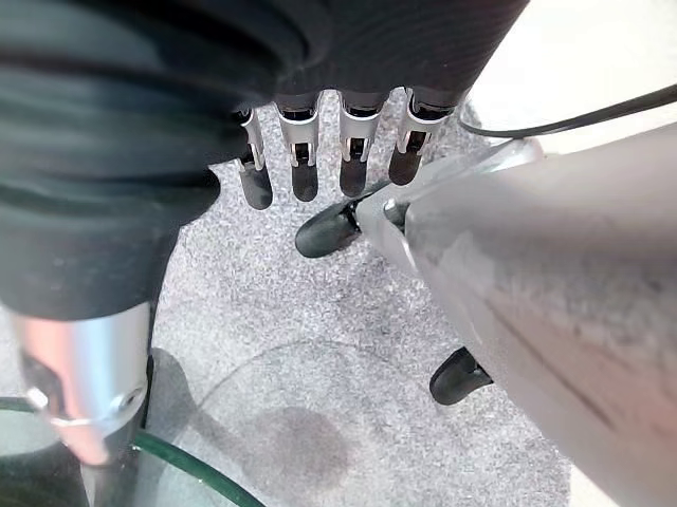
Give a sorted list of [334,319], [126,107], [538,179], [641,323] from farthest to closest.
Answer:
[334,319], [538,179], [641,323], [126,107]

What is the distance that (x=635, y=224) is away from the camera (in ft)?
0.262

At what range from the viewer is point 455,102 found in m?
0.104

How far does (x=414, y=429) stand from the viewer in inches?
25.98

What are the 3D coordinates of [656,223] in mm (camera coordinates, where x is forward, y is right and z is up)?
(76, 76, 11)

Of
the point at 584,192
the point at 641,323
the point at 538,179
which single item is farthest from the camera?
the point at 538,179

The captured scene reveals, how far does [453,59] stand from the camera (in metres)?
0.069

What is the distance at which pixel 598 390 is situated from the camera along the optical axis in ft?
0.271

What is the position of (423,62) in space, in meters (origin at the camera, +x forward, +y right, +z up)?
(0.069, 0.021, 0.043)

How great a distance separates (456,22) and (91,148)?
61mm

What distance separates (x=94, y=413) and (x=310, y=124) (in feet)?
0.404

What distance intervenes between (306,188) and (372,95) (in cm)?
8.4

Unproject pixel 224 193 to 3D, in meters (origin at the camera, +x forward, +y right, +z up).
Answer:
(0.581, -0.167, 0.133)

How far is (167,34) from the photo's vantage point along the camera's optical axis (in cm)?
3.8

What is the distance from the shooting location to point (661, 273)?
7.0 cm

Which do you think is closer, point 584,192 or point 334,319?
point 584,192

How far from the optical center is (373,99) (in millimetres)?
105

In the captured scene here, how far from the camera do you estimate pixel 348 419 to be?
0.662 m

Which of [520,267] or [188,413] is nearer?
[520,267]

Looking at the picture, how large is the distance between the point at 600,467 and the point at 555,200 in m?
0.080

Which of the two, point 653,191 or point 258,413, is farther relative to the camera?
point 258,413

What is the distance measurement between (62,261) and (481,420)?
29.67 inches

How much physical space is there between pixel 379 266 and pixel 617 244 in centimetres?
51.8
